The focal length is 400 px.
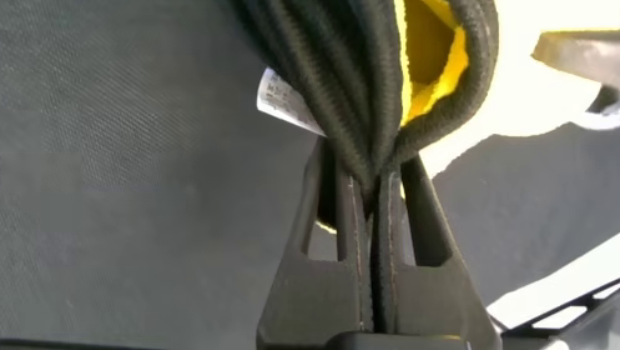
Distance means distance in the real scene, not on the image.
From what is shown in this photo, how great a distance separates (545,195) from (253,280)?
0.286 meters

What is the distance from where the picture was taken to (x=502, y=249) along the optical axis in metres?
0.360

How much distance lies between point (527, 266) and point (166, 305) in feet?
1.124

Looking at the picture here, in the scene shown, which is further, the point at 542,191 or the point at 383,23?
the point at 542,191

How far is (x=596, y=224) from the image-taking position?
0.438 meters

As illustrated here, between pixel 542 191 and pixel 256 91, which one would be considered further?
pixel 542 191

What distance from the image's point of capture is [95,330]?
7.88 inches

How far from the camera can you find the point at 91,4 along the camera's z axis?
0.159 meters

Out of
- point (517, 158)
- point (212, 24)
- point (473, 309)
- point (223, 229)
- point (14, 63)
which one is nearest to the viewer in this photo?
point (473, 309)

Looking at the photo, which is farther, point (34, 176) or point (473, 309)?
point (34, 176)

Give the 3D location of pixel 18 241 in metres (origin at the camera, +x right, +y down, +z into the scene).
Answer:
(-0.125, 0.029, 0.172)

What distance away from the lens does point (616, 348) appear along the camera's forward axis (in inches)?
19.42

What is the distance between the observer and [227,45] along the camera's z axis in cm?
18.9

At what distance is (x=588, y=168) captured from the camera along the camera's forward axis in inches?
15.34

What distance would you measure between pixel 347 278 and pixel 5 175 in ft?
0.499

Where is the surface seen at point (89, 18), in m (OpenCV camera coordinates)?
(-0.088, -0.062, 0.159)

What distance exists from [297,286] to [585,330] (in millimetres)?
539

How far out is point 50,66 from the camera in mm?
159

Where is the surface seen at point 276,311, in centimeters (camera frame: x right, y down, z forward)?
(-0.7, 2.8, 8.3)

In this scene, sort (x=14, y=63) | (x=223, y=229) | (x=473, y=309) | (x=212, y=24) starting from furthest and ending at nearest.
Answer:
(x=223, y=229), (x=212, y=24), (x=14, y=63), (x=473, y=309)

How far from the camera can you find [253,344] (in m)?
0.252

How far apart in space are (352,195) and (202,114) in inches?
4.60

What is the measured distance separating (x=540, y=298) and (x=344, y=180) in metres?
0.442
